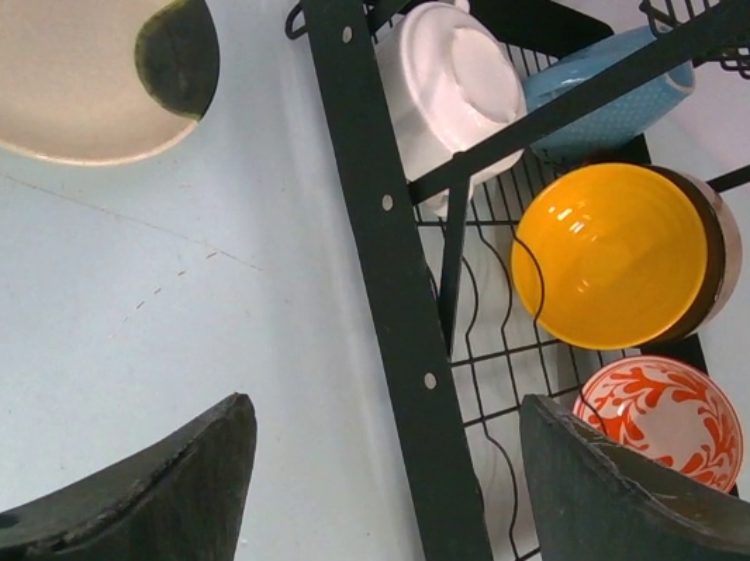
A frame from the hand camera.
Grasp planning: width of the yellow bowl located at (x=608, y=250)?
[A] 24.5 cm
[B] 12.4 cm
[C] 17.4 cm
B
Estimate how far the red-patterned bowl located at (x=657, y=407) lies from the yellow bowl located at (x=608, y=250) in the physical scene.
[A] 6.2 cm
[B] 12.3 cm
B
Please determine how far apart the blue mug located at (x=612, y=125) and the rack located at (x=472, y=356) are.
[A] 10.4 cm
[B] 19.7 cm
[C] 70.3 cm
[D] 37.3 cm
B
